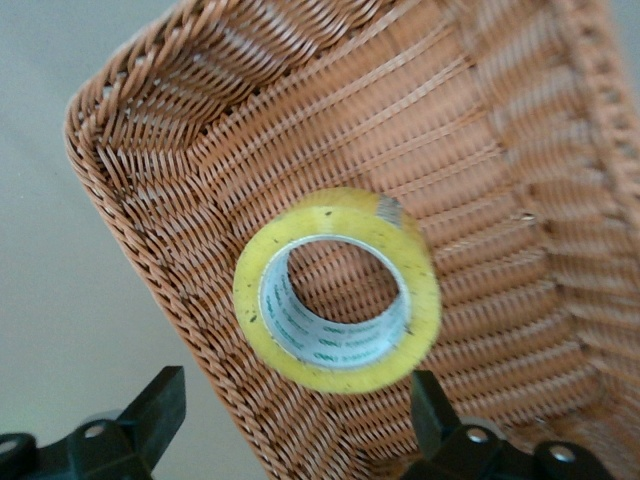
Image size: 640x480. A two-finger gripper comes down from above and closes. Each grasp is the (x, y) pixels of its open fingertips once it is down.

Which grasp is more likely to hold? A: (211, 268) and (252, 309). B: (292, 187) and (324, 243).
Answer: B

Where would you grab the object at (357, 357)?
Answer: [[225, 257], [314, 275]]

